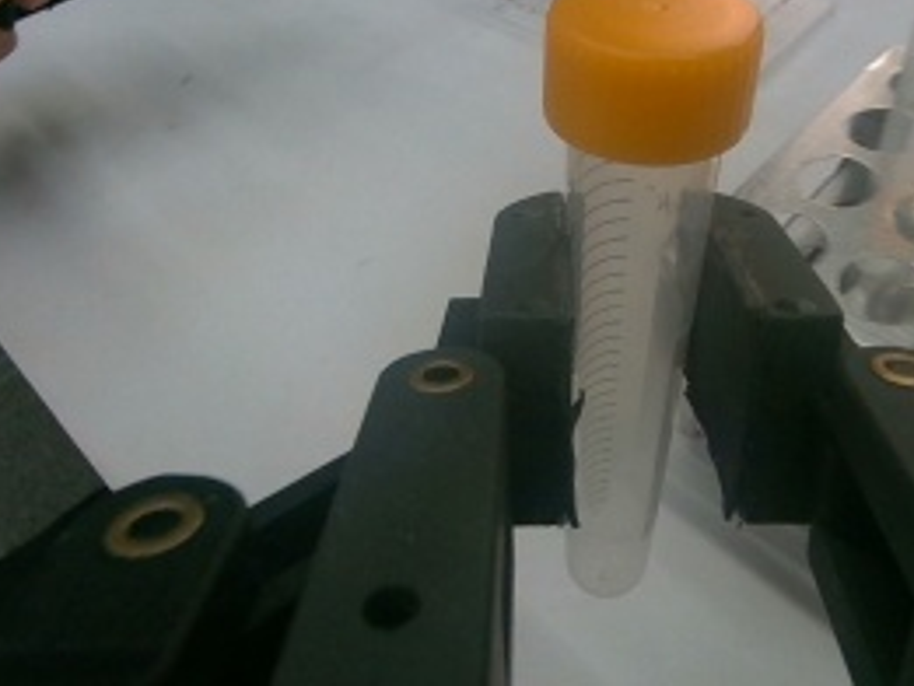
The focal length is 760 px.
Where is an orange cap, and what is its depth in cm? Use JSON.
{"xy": [653, 43], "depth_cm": 6.7}
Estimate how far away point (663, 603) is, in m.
0.19
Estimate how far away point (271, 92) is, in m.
0.36
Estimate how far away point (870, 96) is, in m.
0.20
